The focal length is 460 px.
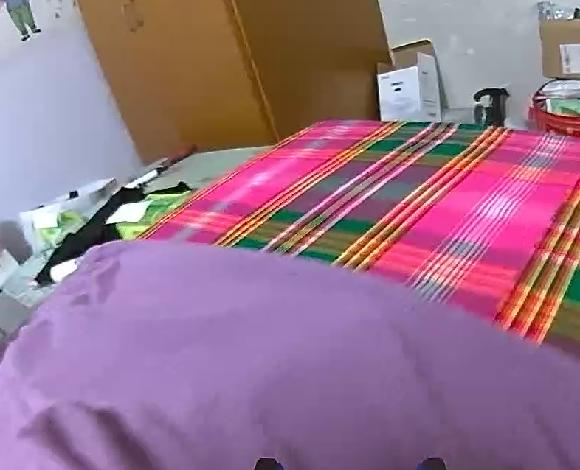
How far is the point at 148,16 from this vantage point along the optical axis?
120.6 cm

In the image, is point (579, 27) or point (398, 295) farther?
point (579, 27)

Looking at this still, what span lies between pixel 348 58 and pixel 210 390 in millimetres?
1243

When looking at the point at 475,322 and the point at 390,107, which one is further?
the point at 390,107

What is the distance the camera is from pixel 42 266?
96.8 centimetres

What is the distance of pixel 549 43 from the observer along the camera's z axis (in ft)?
3.025

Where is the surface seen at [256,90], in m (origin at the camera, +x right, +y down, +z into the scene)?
(-0.091, -0.368, 1.117)

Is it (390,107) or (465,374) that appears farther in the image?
(390,107)

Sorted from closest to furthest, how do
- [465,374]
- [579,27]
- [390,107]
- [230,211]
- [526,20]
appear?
[465,374]
[230,211]
[579,27]
[526,20]
[390,107]

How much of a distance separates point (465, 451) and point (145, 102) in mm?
1562

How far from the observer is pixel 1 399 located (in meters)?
0.320

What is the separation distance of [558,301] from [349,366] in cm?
12.7

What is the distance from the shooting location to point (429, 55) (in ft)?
4.245

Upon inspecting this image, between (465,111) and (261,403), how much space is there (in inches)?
51.03

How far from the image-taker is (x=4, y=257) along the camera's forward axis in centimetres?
116.5

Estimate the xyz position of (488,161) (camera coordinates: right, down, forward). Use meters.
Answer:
(0.183, -0.078, 0.405)

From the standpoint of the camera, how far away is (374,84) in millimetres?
1397

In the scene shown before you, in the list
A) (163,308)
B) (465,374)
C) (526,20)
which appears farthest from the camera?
(526,20)

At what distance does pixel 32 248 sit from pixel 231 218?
125.6cm

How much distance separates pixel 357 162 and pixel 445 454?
0.364m

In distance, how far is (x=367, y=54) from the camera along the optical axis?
1.352 metres

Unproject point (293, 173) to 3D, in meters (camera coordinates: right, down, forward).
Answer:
(0.003, -0.070, 0.517)

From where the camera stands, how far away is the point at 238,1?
1008 mm
